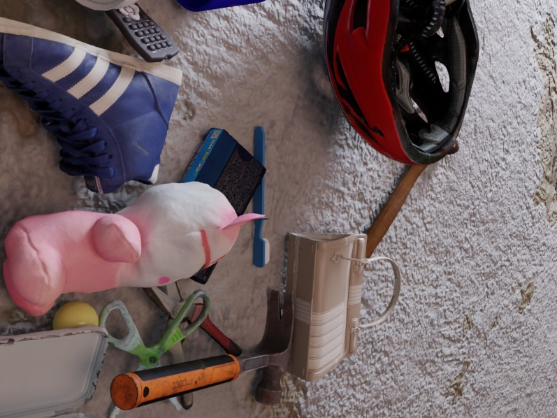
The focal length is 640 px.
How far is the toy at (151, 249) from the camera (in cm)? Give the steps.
Edge pixels: (3, 280), (265, 216)
True span ≈ 23.2 cm
Span in pixels = √((265 - 3)² + (280 - 216)²) = 270 px
Distance from the camera = focal length · true span / span in pixels = 640 · 23.2 / 270 = 55.0 cm
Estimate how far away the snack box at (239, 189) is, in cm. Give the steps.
Edge pixels: (256, 159), (190, 279)
True span ≈ 14.6 cm
Span in pixels = √((256 - 190)² + (279 - 159)²) = 137 px
Distance from the camera = focal length · true span / span in pixels = 640 · 14.6 / 137 = 68.2 cm
